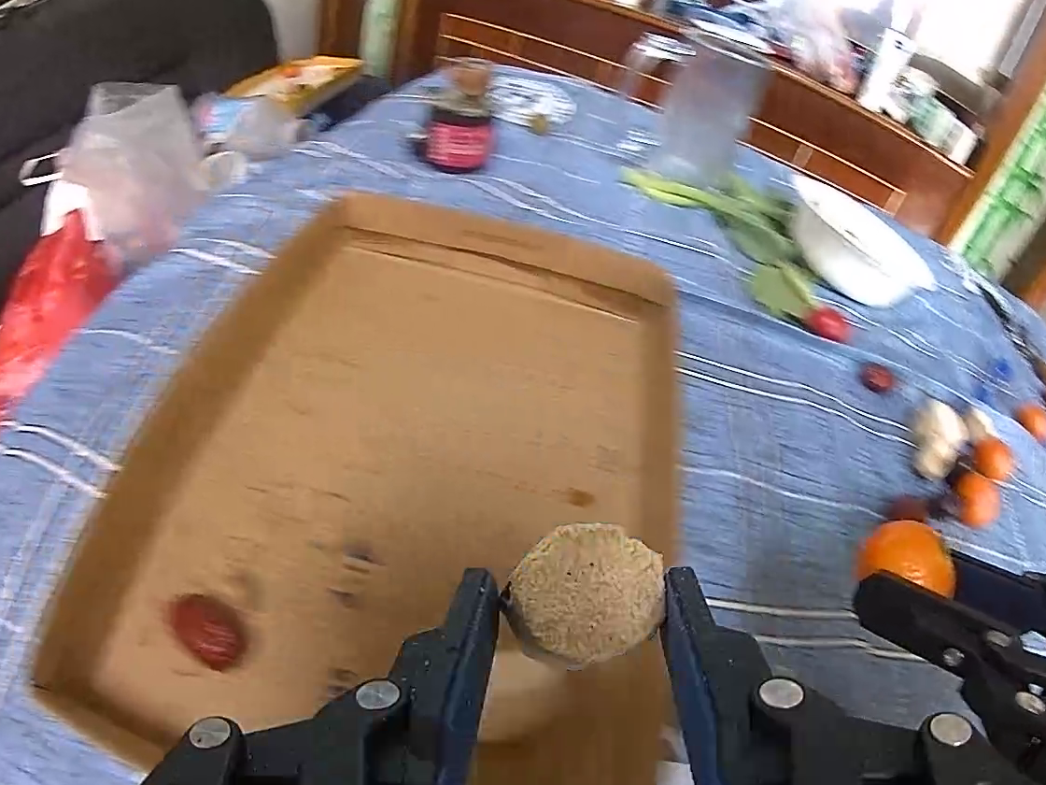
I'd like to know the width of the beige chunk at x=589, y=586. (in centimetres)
It measures about 3.0 centimetres.

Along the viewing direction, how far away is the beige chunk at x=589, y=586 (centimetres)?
The beige chunk at x=589, y=586 sits about 10.8 centimetres away.

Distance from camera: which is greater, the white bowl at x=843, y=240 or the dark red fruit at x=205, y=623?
It's the white bowl.

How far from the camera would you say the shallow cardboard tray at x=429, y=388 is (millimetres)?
Somewhere near 265 millimetres.

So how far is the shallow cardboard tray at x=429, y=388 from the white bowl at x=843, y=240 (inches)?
Just about 12.9 inches.

